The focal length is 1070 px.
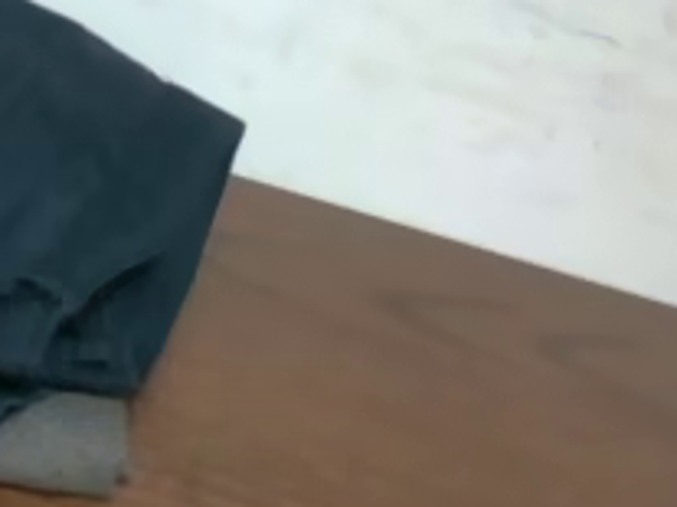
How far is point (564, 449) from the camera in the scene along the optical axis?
1.631ft

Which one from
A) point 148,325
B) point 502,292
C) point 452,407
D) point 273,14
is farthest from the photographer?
point 502,292

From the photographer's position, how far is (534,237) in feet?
2.18

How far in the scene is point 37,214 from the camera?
41.0cm

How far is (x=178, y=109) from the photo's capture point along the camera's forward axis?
1.600ft

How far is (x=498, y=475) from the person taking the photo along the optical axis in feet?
1.51

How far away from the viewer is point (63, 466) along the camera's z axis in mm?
334

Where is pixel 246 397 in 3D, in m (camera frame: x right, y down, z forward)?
(-0.038, 0.059, 0.434)

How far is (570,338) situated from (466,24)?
0.18 m

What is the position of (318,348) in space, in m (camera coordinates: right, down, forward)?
(-0.010, 0.044, 0.489)

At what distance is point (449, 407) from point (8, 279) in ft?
0.72

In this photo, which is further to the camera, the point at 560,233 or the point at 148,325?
the point at 560,233

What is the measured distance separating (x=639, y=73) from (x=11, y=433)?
42.8 centimetres

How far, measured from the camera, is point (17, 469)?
0.33 meters

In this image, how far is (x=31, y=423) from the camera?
1.087 feet

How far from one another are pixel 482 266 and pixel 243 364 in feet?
0.76

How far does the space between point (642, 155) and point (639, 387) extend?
142mm

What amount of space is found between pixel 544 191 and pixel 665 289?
0.11m

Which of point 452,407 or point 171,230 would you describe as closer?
point 171,230

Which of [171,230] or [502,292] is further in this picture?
[502,292]

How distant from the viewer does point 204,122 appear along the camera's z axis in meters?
0.49

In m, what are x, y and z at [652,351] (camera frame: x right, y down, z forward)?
(0.174, 0.057, 0.630)

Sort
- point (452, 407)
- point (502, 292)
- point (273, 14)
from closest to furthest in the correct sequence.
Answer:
point (452, 407) → point (273, 14) → point (502, 292)
